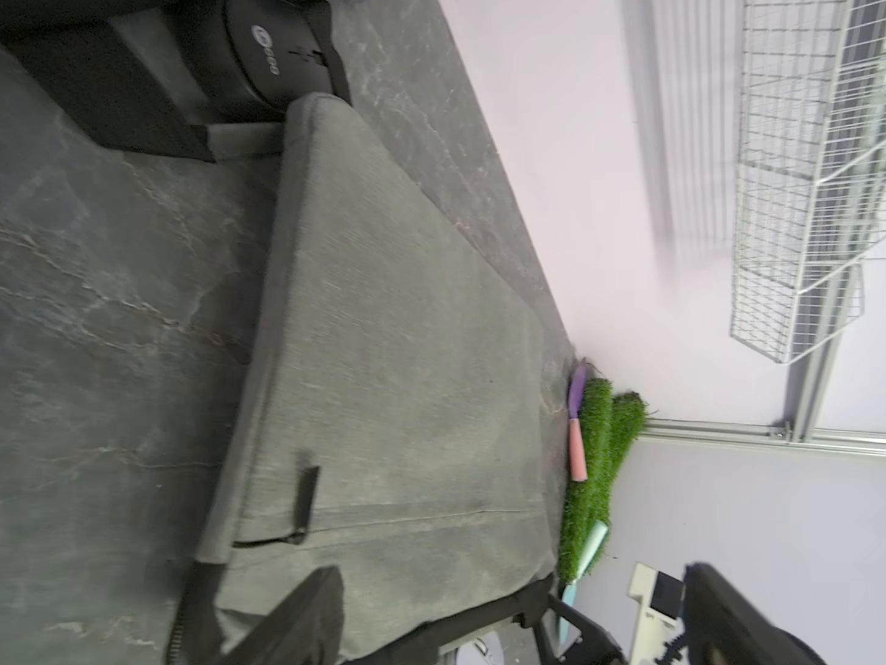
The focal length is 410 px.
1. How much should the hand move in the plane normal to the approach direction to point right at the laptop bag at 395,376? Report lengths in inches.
2.6 inches to the left, 1.3 inches down
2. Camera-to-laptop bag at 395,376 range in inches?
~9.7 inches
